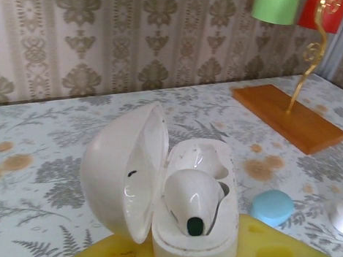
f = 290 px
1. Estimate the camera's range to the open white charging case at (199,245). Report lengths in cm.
I'd say 5.8 cm.
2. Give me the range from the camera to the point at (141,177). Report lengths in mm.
It's about 72 mm away.
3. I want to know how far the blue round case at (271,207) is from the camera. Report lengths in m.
Looks like 0.337 m.
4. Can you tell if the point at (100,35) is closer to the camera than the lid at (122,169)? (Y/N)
N.
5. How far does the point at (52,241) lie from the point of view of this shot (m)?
It's about 0.297 m away.
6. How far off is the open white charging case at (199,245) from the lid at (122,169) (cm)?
My estimate is 2.2 cm.
